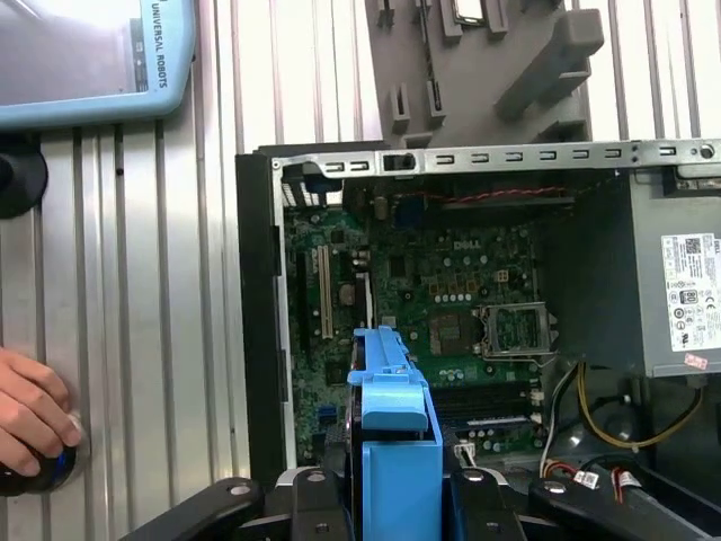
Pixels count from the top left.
What depth does the camera see the tablet at pixel (91, 58) at?
A: 0.410 m
B: 0.196 m
C: 0.858 m
A
Could you check if the disk at pixel (394, 452) is closer to the camera than 0.2 m?
A: No
B: Yes
B
From the camera, how far is the motherboard at pixel (451, 293)?
A: 0.697 m
B: 0.422 m
C: 0.155 m
D: 0.256 m
B
distance camera the point at (323, 418)
A: 0.118 m
B: 0.221 m
C: 0.412 m
D: 0.063 m
C
what's the real distance the tablet at pixel (91, 58) to the disk at pixel (394, 452)
A: 0.461 m
B: 0.245 m
A
The point at (114, 507) is how far from the camera?
A: 0.265 m
B: 0.166 m
C: 0.423 m
D: 0.104 m
C
